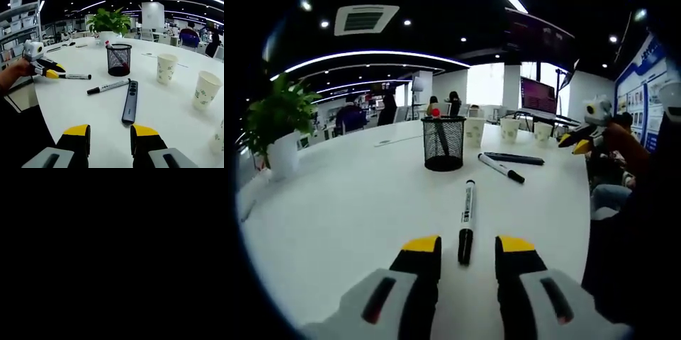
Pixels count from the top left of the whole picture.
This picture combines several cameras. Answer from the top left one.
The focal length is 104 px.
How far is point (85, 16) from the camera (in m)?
5.385
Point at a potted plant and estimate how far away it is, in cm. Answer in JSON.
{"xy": [109, 22], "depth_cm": 71.8}
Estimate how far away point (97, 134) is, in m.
0.165
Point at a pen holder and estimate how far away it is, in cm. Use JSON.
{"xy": [118, 60], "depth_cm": 32.8}
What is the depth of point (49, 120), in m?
0.191
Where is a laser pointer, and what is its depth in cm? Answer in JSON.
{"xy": [129, 102], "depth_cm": 21.4}
